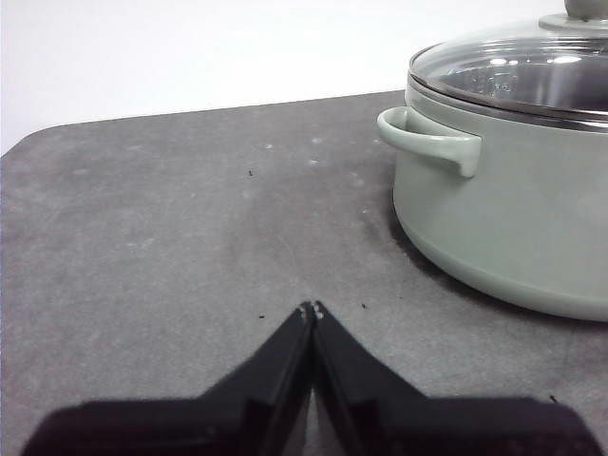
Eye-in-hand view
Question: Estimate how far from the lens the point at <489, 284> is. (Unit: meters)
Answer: It's 0.283 m away.

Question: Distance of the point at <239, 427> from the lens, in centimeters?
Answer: About 5.3 cm.

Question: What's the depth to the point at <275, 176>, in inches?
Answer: It's about 19.9 in away.

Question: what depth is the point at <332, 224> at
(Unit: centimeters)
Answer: 40.8 cm, roughly.

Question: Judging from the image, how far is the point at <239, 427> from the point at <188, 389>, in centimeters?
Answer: Around 22.8 cm, point to point.

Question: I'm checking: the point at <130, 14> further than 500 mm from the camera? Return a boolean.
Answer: True

